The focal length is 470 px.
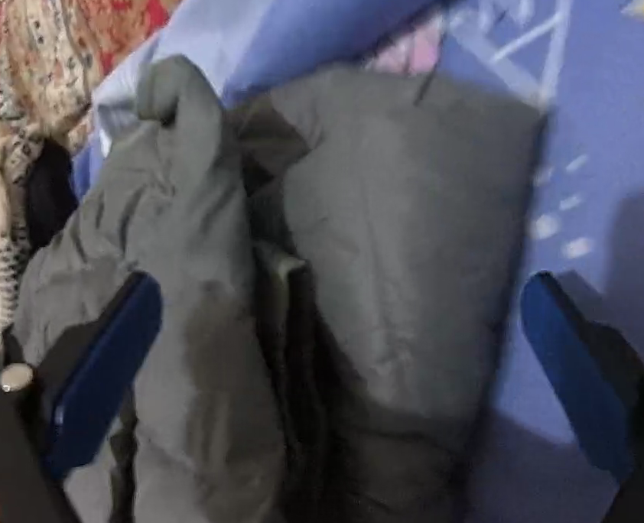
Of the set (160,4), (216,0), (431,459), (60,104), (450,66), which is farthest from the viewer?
(60,104)

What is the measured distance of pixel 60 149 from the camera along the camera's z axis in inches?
21.99

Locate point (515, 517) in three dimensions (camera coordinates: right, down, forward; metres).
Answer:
(0.058, 0.084, 0.123)

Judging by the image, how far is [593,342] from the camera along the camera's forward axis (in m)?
0.08

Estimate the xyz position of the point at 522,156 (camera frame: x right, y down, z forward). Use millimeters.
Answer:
(61, -30, 131)

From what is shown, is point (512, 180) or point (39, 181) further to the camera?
point (39, 181)

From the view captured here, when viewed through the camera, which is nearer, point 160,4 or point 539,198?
point 539,198

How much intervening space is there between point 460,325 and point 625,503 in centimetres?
7.9

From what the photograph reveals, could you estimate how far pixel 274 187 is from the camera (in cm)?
16.4

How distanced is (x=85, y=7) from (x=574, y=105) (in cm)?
45.5

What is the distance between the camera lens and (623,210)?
11.3cm

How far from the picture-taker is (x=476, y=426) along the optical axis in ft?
0.47

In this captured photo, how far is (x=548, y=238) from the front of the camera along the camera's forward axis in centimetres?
13.3

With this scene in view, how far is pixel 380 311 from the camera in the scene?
126mm

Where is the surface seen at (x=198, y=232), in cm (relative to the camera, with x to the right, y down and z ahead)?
(-3.8, -0.8, 14.0)

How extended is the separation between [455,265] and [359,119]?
53mm

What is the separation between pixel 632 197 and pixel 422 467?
9.6 cm

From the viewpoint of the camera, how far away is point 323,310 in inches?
5.49

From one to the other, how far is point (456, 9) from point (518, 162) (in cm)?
8.5

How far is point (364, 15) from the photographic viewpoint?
19.1cm

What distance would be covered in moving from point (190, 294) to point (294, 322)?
32 mm

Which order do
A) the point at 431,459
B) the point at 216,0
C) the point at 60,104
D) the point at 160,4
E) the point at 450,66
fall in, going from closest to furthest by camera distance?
the point at 431,459
the point at 450,66
the point at 216,0
the point at 160,4
the point at 60,104

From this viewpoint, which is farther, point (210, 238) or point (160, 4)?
point (160, 4)
